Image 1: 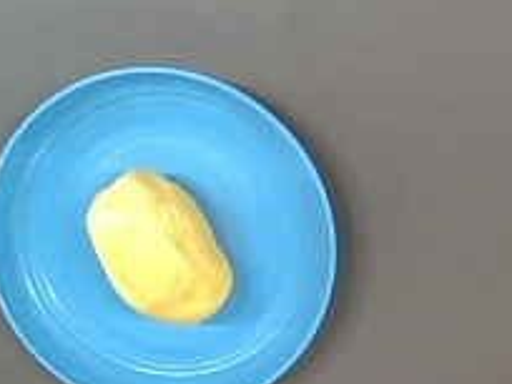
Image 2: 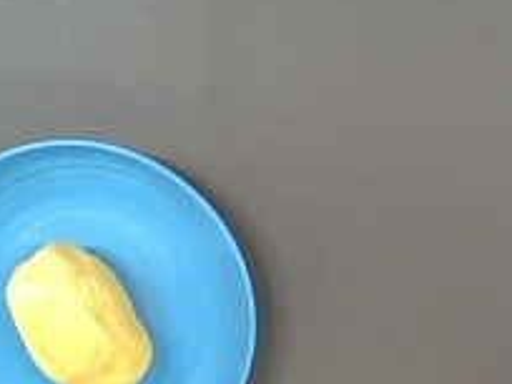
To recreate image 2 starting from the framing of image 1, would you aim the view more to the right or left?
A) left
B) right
B

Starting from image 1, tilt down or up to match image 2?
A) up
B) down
A

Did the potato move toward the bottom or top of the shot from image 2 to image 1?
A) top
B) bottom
A

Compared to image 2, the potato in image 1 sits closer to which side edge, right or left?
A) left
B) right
B

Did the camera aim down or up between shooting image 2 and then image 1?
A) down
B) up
A

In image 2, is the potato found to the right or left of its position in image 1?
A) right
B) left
B

